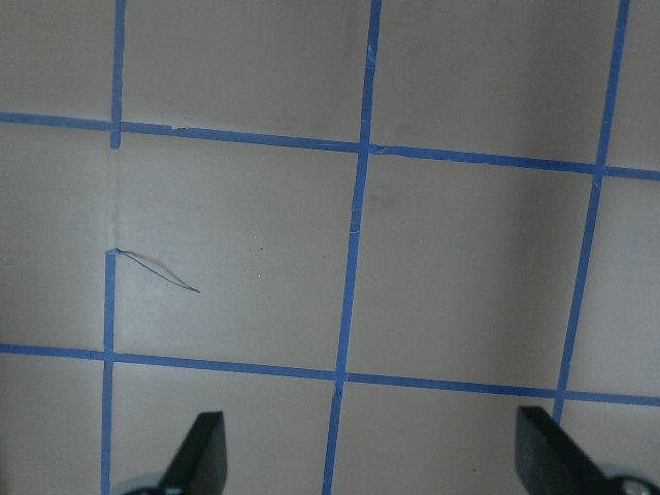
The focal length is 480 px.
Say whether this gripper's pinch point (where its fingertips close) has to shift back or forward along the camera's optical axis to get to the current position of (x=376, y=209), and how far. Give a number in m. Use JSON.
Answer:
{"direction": "forward", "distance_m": 0.328}

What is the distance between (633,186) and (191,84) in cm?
45.5

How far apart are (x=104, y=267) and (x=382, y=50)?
35.5 cm

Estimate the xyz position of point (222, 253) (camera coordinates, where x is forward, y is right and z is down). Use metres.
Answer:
(0.493, -0.113, 0.006)

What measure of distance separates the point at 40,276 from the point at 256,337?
231 mm

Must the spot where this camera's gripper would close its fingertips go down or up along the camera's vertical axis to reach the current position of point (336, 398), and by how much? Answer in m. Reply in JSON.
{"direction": "down", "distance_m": 0.105}

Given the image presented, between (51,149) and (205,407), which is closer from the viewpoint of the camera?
(51,149)

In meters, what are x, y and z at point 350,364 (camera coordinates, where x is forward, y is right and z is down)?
(0.512, 0.019, 0.125)

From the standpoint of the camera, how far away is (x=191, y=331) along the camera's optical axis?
1.658 ft

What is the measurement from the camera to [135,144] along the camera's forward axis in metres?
0.48

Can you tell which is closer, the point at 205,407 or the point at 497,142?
the point at 497,142

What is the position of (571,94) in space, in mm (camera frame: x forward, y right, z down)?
(472, 236, -151)

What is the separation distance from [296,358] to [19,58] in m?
0.41

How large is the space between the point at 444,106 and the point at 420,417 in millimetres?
327

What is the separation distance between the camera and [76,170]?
480 mm

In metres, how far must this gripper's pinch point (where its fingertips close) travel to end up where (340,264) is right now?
0.34

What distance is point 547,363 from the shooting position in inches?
20.21

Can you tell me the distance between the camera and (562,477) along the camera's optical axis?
0.12m

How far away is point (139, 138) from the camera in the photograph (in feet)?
1.56

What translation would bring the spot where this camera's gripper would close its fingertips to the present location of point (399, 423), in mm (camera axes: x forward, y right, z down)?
(362, 62, 134)

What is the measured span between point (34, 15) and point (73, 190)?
169mm

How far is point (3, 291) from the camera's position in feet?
1.63

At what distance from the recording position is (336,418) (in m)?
0.52

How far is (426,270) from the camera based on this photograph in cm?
49.8
